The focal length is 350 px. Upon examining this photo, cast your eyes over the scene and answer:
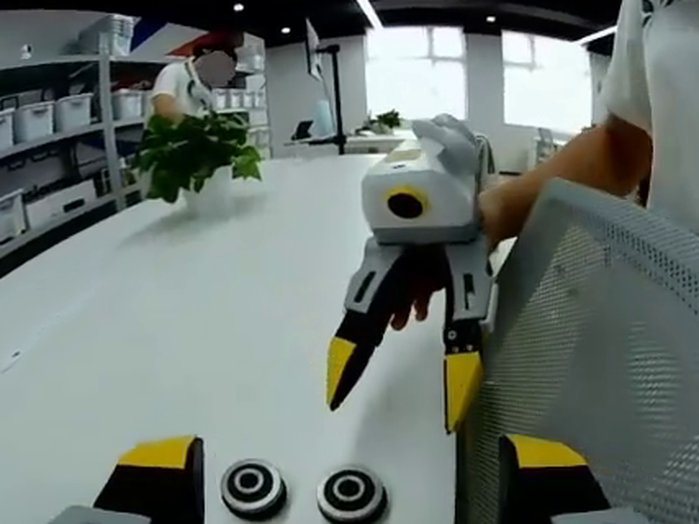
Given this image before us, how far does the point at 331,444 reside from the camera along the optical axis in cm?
23.5

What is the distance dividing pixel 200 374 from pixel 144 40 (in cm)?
411.5

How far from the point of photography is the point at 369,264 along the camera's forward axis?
0.263 meters

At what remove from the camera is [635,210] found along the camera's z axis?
162mm

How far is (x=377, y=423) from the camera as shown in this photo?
0.825 ft

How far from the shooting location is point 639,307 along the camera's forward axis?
0.141 meters

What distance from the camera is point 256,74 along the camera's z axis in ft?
14.096

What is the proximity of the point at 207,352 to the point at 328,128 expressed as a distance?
2.109m

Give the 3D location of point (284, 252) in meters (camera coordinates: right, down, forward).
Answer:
(-0.115, -0.016, 0.600)

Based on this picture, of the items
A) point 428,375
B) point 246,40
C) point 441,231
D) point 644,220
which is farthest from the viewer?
point 246,40

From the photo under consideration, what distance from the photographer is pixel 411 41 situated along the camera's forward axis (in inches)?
187.78

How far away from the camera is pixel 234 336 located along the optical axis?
1.227 feet

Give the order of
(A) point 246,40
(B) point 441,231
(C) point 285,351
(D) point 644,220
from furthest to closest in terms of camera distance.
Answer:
(A) point 246,40 → (C) point 285,351 → (B) point 441,231 → (D) point 644,220

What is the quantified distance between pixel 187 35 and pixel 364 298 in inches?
187.54

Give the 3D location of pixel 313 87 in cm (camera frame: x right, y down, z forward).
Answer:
(-61.6, -286.6, 517.3)

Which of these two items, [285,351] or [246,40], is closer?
[285,351]

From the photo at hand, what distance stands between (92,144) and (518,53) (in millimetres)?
5882

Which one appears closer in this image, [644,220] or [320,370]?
[644,220]

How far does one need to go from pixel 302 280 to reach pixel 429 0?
5.350 m

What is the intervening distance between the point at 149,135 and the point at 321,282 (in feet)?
2.330

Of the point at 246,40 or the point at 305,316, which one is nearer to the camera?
the point at 305,316

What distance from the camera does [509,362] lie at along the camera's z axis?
0.826 ft

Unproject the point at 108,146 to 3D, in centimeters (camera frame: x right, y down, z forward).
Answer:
(-177.4, -87.2, 200.1)
